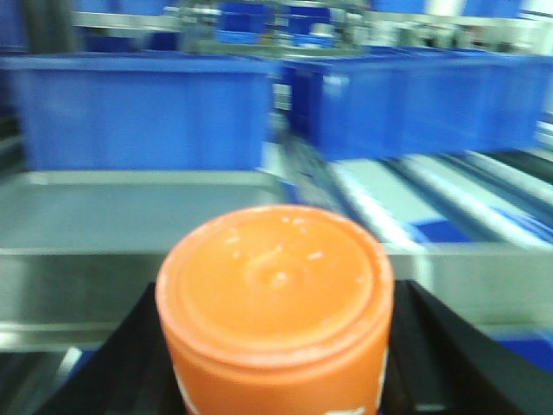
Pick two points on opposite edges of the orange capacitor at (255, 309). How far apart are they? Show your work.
Real size: about 4.3 cm
Edges: (157, 309), (392, 309)
Apparent size = 392 - 157 = 235 px
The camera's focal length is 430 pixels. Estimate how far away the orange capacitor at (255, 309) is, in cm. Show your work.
Depth = focal length * real size / apparent size = 430 * 4.3 / 235 = 7.9 cm
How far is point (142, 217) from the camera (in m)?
0.486
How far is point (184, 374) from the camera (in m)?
0.077
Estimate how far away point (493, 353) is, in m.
0.084
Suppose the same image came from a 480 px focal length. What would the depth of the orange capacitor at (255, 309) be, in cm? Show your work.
Depth = focal length * real size / apparent size = 480 * 4.3 / 235 = 8.8 cm
